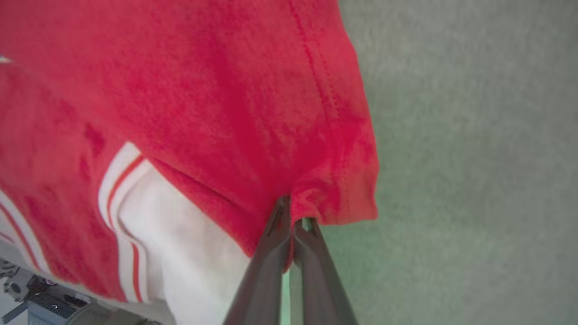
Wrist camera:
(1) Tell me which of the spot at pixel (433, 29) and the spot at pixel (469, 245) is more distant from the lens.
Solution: The spot at pixel (469, 245).
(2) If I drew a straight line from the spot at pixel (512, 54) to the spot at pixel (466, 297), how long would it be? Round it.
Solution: 13 cm.
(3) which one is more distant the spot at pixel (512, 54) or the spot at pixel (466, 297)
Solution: The spot at pixel (466, 297).
